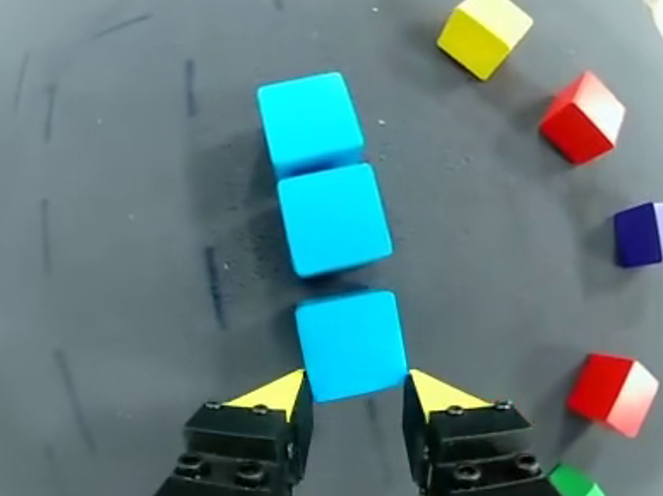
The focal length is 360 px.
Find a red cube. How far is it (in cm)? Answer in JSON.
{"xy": [583, 120], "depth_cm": 13.3}
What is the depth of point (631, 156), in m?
0.17
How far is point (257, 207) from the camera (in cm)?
13.5
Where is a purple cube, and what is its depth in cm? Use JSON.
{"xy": [651, 231], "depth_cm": 13.0}
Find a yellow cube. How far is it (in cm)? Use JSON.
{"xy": [487, 24], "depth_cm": 12.8}
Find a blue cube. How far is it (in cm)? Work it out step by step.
Pixel: (350, 334)
Edges: (303, 354), (401, 336)
Span in the image = √((401 - 303)² + (354 - 336)²) = 100 px
True span ≈ 2.9 cm
Distance from the camera = focal length × true span / span in the image = 360 × 2.9 / 100 = 10.4 cm
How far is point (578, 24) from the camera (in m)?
0.18
